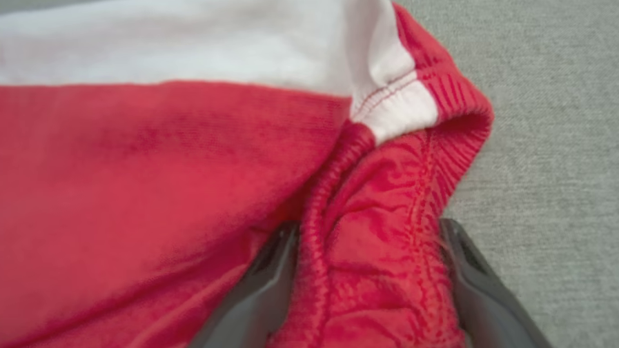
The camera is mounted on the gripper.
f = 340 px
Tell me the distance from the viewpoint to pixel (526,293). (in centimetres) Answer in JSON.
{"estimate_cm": 8}
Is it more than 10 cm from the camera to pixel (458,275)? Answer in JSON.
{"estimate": false}
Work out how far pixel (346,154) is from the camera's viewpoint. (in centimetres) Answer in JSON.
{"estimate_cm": 10}
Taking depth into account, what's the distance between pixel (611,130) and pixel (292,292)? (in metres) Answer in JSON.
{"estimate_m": 0.12}
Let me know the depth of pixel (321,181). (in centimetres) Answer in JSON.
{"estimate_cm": 10}
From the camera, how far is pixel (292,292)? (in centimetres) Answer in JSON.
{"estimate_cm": 9}
